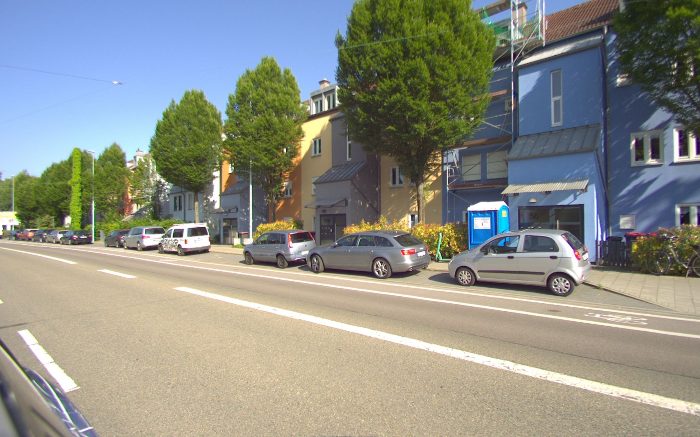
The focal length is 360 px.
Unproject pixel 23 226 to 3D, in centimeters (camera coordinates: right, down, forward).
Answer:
(-6413, 173, 7260)

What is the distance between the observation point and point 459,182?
18.4 m

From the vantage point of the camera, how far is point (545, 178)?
1353 centimetres

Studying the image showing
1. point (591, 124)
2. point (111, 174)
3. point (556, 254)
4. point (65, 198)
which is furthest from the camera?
point (65, 198)

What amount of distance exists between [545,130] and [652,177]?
158 inches

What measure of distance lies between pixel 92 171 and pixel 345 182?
3688 centimetres

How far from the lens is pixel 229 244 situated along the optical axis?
29.6m

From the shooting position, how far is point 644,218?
44.5 feet

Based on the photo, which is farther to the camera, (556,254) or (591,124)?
(591,124)

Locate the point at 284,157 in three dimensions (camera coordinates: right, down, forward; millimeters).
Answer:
(-3756, -3601, 22625)

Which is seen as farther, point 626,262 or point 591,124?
point 591,124

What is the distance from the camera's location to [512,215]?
14299 mm

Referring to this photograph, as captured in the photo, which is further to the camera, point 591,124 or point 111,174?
point 111,174

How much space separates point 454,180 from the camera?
1848 centimetres

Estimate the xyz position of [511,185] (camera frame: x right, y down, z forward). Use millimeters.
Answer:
(7411, -1381, 16164)

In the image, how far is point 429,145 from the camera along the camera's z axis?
16548 mm

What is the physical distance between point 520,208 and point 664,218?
16.0 ft

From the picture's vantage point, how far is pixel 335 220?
2087 centimetres

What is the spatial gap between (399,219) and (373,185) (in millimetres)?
2497

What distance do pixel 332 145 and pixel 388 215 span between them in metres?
5.71

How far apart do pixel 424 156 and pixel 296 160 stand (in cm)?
1323

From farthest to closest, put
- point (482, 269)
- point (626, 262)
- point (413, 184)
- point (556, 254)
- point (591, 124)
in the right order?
1. point (413, 184)
2. point (591, 124)
3. point (626, 262)
4. point (482, 269)
5. point (556, 254)

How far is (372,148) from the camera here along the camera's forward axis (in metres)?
17.7
